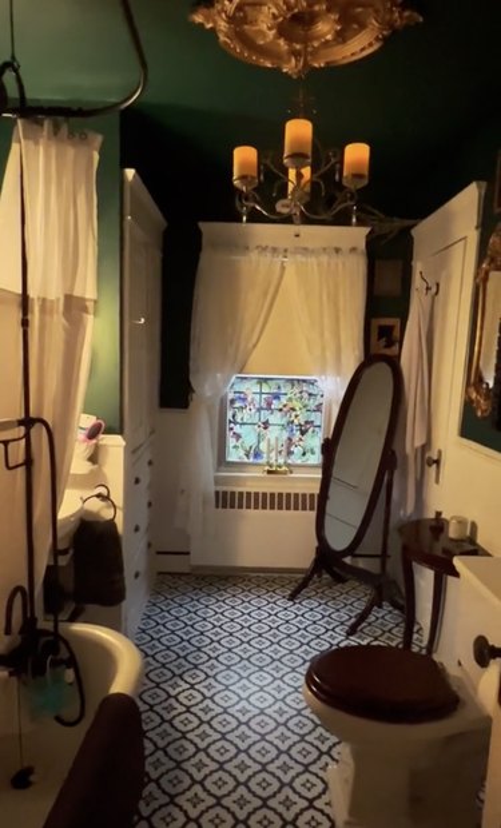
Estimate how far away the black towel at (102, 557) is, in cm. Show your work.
Endpoints: (99, 519), (99, 606)
True span ≈ 36.5 cm
Apparent span = 606 - 519 = 87 px
Focal length ≈ 550 px
Depth = focal length × true span / apparent span = 550 × 36.5 / 87 = 230.7 cm
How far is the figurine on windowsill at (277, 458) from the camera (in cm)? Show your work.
Endpoints: (276, 437), (276, 475)
True span ≈ 26.1 cm
Apparent span = 475 - 437 = 38 px
Depth = focal length × true span / apparent span = 550 × 26.1 / 38 = 377.8 cm
